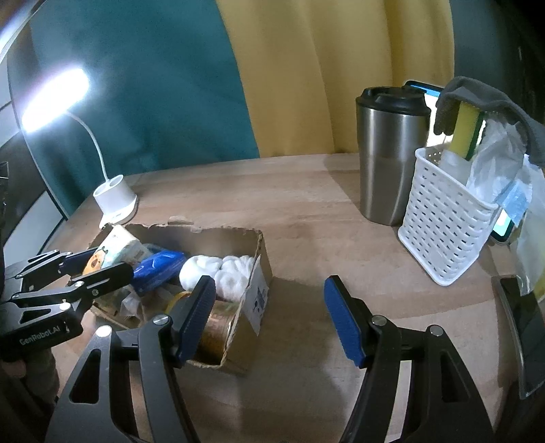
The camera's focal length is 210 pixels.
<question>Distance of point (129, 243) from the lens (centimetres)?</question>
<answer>Roughly 13.6 centimetres.</answer>
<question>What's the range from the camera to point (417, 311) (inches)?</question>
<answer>Roughly 6.2 inches.</answer>
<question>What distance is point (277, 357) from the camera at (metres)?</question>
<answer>Roughly 0.160 metres.</answer>
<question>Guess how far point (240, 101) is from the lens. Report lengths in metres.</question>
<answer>Roughly 0.354 metres.</answer>
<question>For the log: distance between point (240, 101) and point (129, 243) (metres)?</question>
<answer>Roughly 0.338 metres.</answer>
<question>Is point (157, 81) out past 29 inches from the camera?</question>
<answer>Nope.</answer>
